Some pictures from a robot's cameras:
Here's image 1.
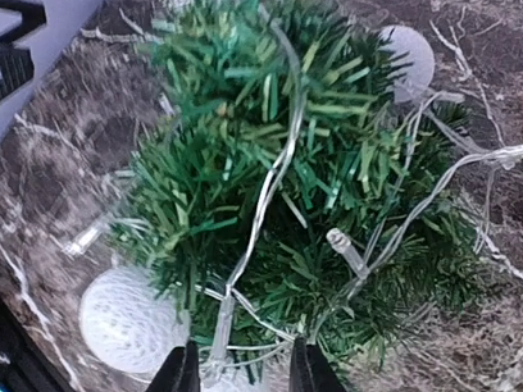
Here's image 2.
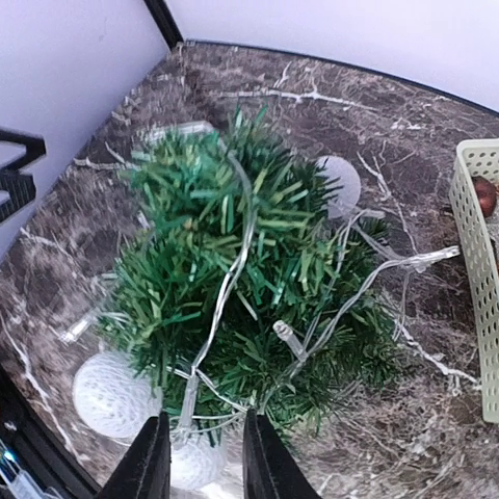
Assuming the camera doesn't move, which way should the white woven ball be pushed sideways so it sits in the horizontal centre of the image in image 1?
right

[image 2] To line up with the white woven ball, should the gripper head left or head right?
left

